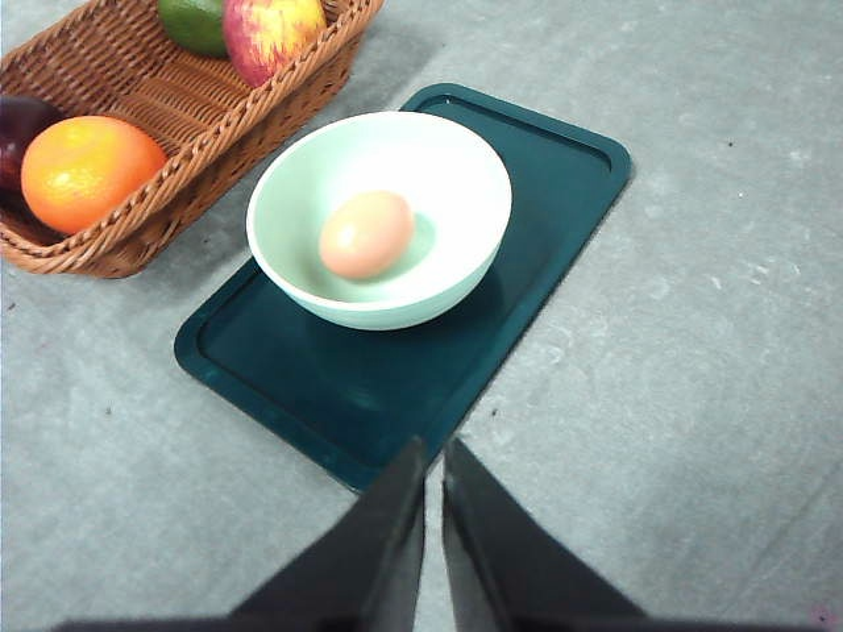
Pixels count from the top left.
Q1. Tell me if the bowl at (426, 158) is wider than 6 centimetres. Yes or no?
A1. yes

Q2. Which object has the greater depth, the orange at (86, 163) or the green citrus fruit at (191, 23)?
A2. green citrus fruit

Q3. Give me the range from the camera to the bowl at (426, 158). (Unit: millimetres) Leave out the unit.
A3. 342

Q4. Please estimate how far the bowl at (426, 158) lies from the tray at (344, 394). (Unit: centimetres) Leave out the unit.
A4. 14.1

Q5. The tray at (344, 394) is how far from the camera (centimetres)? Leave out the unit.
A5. 31.1

